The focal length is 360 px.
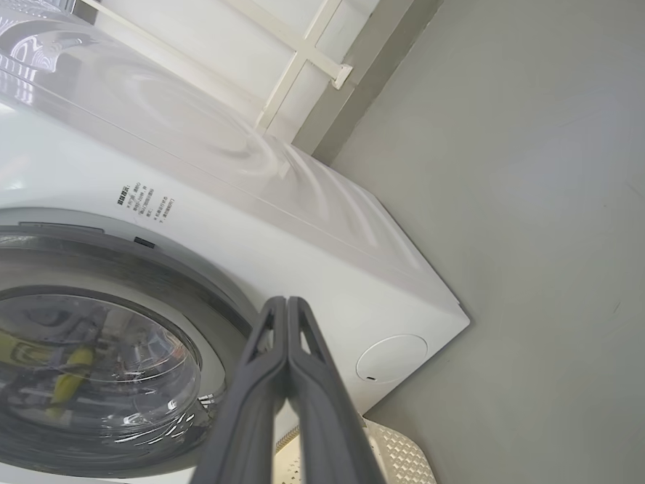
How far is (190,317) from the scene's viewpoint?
336 millimetres

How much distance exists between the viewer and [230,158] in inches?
16.68

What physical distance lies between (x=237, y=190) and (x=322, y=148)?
28.36 inches

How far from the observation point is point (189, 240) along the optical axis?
1.092ft

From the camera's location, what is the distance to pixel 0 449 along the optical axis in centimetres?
40.1

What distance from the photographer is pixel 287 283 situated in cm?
38.7

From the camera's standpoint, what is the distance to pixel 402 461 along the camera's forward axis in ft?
1.377

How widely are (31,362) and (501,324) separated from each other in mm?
612

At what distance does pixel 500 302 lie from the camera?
505 mm

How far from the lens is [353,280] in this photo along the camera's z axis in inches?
15.96

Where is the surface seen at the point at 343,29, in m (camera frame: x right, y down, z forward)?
(0.065, -0.649, 1.093)

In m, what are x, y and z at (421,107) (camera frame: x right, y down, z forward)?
(0.220, -0.300, 0.826)

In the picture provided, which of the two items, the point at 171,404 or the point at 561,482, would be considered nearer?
the point at 561,482

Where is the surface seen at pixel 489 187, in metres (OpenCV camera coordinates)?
(0.263, -0.086, 0.596)

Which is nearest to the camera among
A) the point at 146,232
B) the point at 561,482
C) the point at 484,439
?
the point at 146,232

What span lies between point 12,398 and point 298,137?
3.176 ft

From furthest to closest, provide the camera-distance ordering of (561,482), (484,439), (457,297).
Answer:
(457,297), (484,439), (561,482)

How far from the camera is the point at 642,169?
1.413 ft

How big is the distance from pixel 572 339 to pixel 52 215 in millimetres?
548

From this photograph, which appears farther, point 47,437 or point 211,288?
point 47,437

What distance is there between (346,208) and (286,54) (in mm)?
687

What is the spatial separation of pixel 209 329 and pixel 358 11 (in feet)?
3.595
